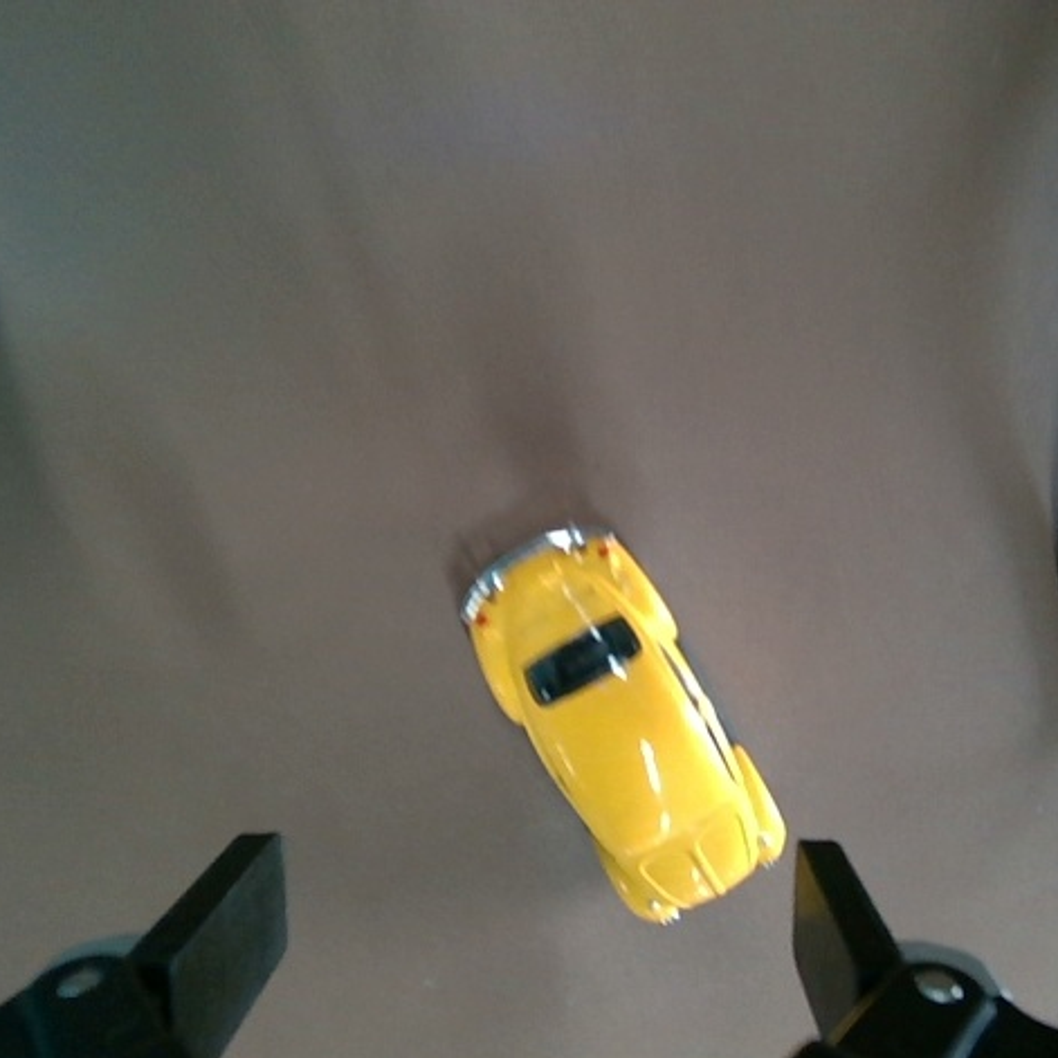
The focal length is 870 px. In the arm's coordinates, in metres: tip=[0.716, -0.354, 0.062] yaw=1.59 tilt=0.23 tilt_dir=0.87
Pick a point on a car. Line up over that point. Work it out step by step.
Car: pixel (623, 719)
Going straight down, the gripper lands at: (527, 756)
Gap right in the picture: about 0.020 m
Gap up in the picture: about 0.012 m
Picture right, in the arm's axes = (cos(yaw), sin(yaw)) = (cos(1.59), sin(1.59)) = (-0.019, 1.000)
Picture up, in the arm's axes = (-sin(yaw), cos(yaw)) = (-1.000, -0.019)
Move = gap right * picture right + gap up * picture up = 0.020 * (-0.019, 1.000) + 0.012 * (-1.000, -0.019) = (-0.012, 0.020) m
New position = tip + move = (0.716, -0.354) + (-0.012, 0.020) = (0.704, -0.334) m
Distance to move = sqrt((-0.012)^2 + 0.020^2) = 0.023 m
Lined up to begin with (within 0.02 m)? 0.023 >= 0.02, so no
